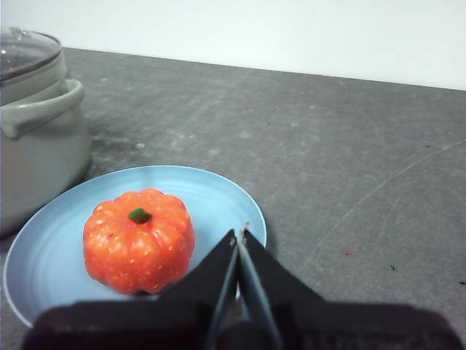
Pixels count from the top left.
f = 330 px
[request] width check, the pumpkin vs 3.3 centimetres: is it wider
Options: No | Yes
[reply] Yes
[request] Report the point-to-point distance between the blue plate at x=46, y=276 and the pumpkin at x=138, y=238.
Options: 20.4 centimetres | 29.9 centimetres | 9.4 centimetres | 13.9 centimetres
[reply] 9.4 centimetres
